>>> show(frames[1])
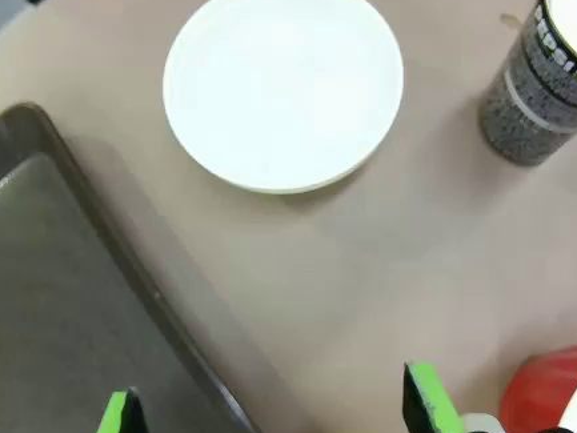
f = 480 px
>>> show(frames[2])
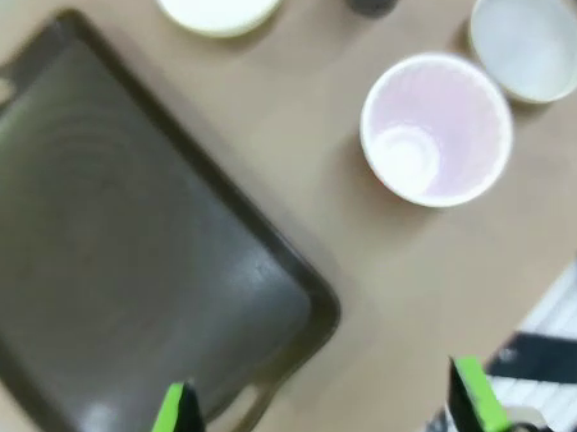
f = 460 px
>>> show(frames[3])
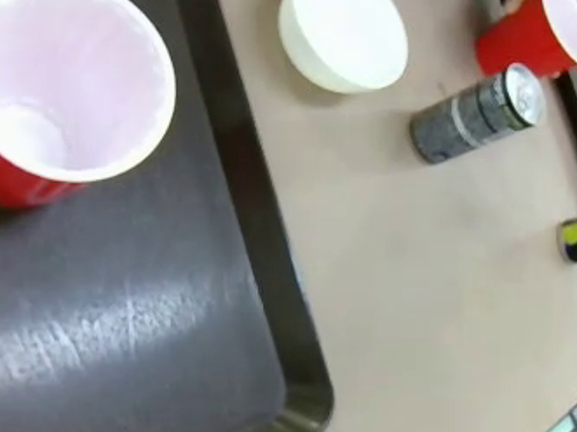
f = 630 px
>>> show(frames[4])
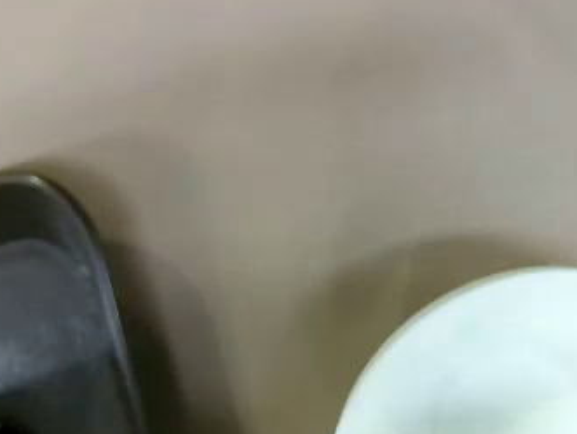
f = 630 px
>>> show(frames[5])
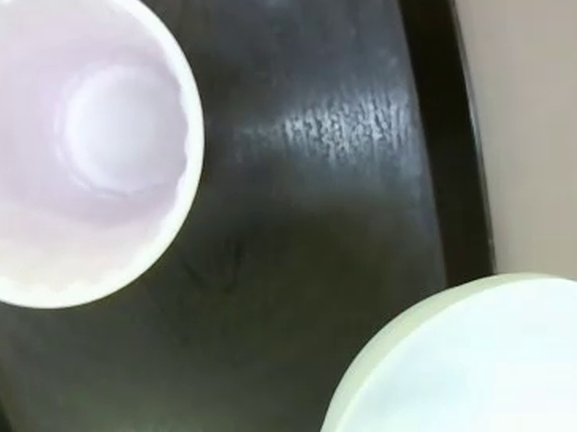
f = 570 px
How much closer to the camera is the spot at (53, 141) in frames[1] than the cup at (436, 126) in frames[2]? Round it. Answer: 5 inches
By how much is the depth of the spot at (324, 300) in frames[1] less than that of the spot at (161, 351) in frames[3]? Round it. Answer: 6 inches
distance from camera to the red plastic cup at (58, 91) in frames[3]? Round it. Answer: 13 inches
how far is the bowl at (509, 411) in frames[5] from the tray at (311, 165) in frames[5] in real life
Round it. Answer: 6 inches
